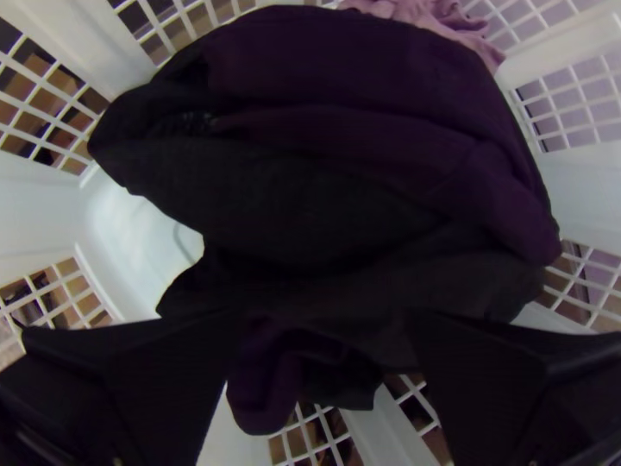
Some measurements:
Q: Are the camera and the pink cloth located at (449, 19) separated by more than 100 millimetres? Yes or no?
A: Yes.
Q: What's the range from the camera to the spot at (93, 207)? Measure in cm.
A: Roughly 24.6 centimetres from the viewpoint.
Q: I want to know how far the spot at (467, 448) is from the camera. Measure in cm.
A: 6.1 centimetres or so.
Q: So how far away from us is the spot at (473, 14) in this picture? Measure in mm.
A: 207 millimetres from the camera.
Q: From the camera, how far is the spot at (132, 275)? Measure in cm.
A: Estimated at 26.9 centimetres.
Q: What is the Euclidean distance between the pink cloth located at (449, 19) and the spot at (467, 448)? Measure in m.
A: My estimate is 0.299 metres.
